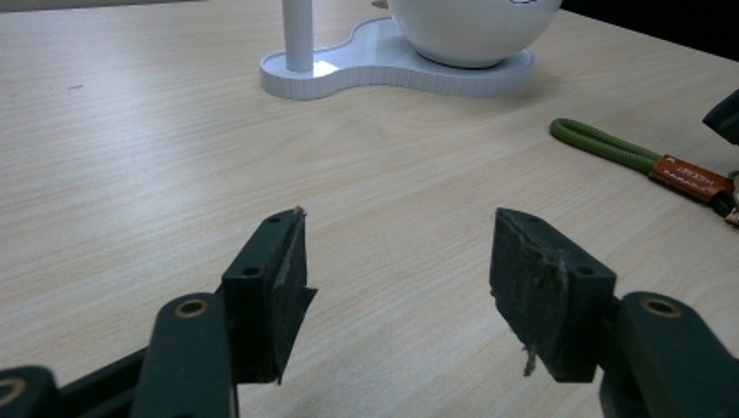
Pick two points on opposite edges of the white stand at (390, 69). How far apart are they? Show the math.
Physical size: about 17.5 cm
Edges: (285, 47), (507, 95)
Size in the image = sqrt((507 - 285)^2 + (95 - 47)^2) = 227 px
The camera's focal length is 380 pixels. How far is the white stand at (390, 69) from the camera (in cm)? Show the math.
Depth = focal length * physical size / size in the image = 380 * 17.5 / 227 = 29.3 cm
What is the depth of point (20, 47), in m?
0.297
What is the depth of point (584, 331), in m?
0.070
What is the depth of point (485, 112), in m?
0.278
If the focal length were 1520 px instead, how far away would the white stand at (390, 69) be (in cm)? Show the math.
Depth = focal length * physical size / size in the image = 1520 * 17.5 / 227 = 117.2 cm
